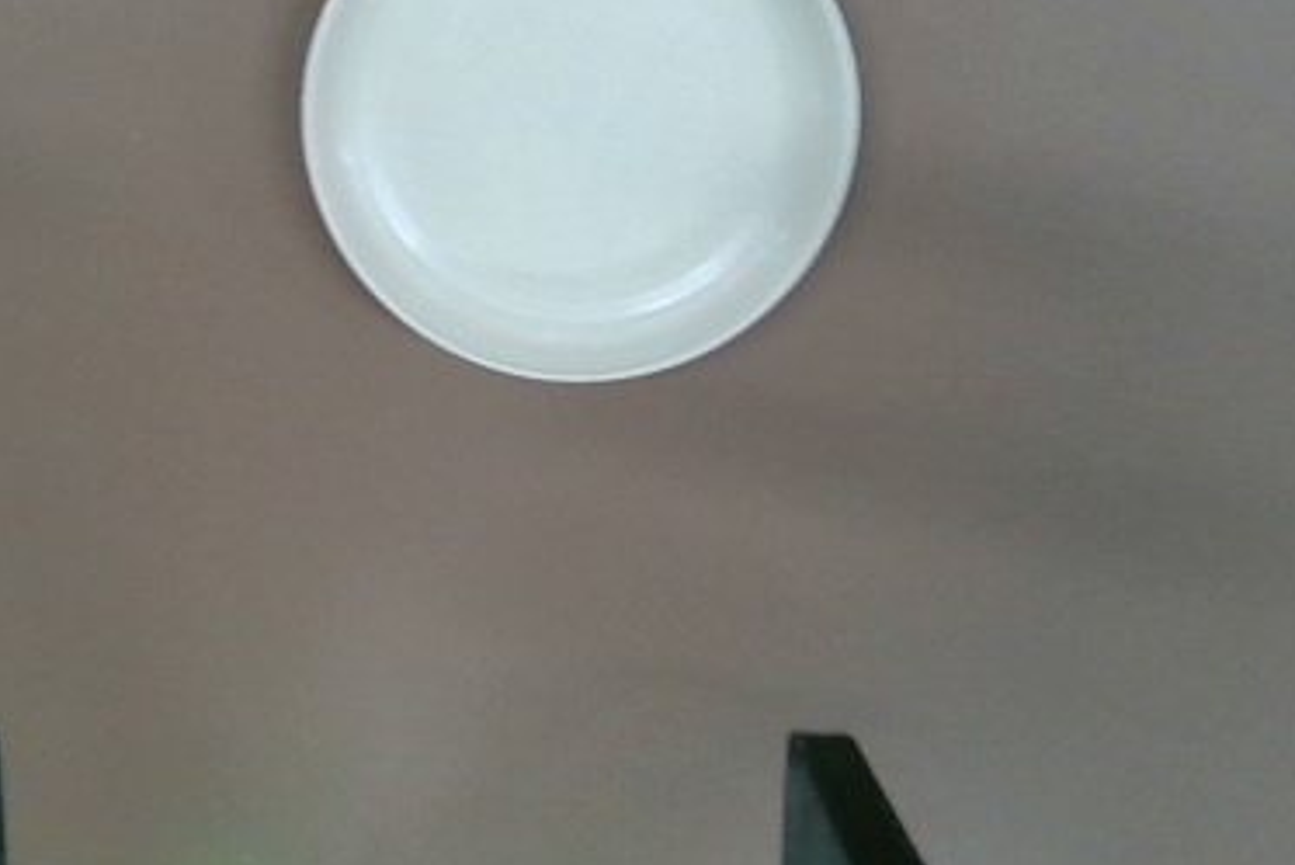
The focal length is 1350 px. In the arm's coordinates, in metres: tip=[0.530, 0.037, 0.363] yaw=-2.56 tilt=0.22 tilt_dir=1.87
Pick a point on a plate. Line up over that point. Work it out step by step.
Plate: at (581, 78)
Going straight down, the gripper lands at: (516, 120)
Error right in the image ≈ 0.023 m
Error up in the image ≈ 0.016 m
Image right, in the arm's axes = (cos(yaw), sin(yaw)) = (cos(-2.56), sin(-2.56)) = (-0.836, -0.549)
Image up, in the arm's axes = (-sin(yaw), cos(yaw)) = (0.549, -0.836)
Move = error right · image right + error up · image up = 0.023 · (-0.836, -0.549) + 0.016 · (0.549, -0.836) = (-0.010, -0.026) m
New position = tip + move = (0.530, 0.037) + (-0.010, -0.026) = (0.520, 0.011) m
Length of the move = √((-0.010)² + (-0.026)²) = 0.028 m
Already lined up (within 0.02 m)? 0.028 ≥ 0.02, so no
